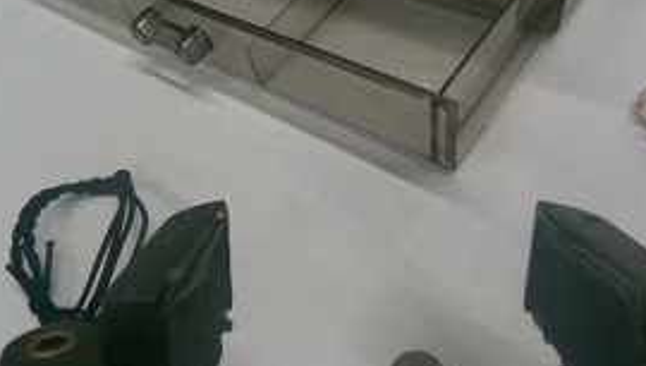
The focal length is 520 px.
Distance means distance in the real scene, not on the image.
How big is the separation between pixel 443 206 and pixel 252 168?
6.4 centimetres

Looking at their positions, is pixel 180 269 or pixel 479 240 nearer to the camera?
pixel 180 269

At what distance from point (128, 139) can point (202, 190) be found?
0.134 ft

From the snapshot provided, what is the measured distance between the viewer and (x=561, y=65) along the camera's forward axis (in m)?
0.177

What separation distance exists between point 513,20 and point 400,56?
42 millimetres

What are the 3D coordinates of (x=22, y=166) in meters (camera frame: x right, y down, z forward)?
(-0.109, -0.006, 0.191)

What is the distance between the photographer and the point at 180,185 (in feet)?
0.572

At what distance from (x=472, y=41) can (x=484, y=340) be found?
0.366 ft

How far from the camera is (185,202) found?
0.169 m

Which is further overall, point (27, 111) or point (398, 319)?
point (27, 111)

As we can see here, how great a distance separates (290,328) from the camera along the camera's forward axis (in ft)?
0.454

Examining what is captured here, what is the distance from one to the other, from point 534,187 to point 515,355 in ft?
0.167

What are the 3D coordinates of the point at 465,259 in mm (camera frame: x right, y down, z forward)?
(39, 21, 141)

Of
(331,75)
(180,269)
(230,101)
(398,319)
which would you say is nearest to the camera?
(180,269)

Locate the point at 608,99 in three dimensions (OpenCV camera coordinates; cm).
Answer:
(9.2, -2.7, 16.5)

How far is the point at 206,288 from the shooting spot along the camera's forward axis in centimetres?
7.9

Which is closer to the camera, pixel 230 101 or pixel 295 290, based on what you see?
pixel 295 290

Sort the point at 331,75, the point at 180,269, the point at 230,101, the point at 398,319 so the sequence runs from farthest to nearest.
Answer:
1. the point at 230,101
2. the point at 331,75
3. the point at 398,319
4. the point at 180,269

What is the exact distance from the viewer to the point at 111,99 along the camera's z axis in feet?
0.674

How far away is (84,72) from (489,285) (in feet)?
0.587

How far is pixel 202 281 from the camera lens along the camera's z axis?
77 mm

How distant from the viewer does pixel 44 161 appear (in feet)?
0.628

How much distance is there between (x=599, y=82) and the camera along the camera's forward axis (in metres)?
0.170
